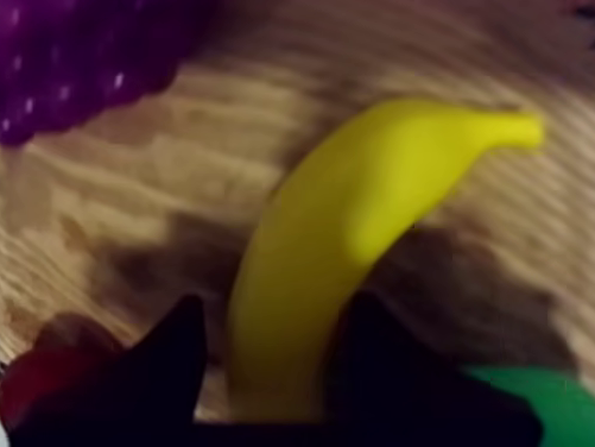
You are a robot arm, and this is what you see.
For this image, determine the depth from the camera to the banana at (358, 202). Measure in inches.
Roughly 4.5 in from the viewpoint.
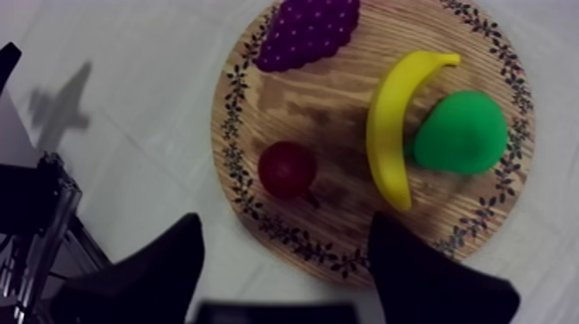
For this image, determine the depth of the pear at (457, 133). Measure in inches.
Roughly 8.8 in from the viewpoint.
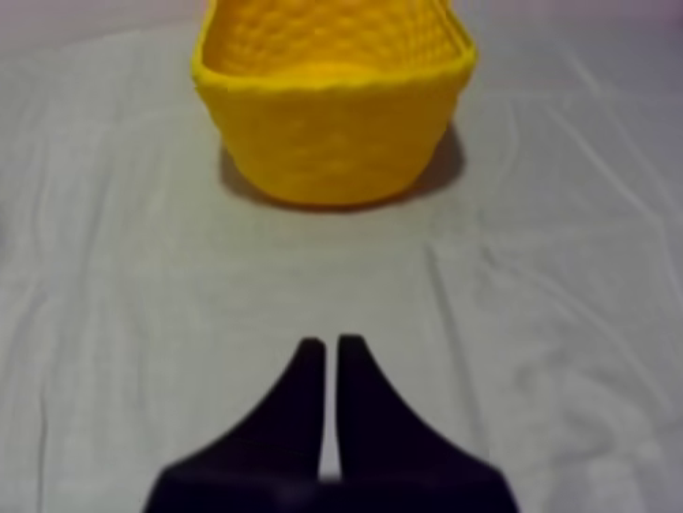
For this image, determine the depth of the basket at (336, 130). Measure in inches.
Roughly 11.9 in from the viewpoint.
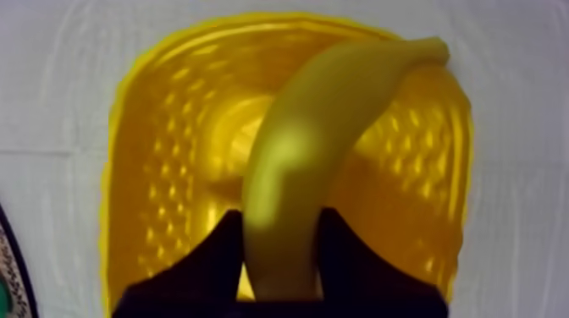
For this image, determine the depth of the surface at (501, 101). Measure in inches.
Roughly 9.4 in from the viewpoint.
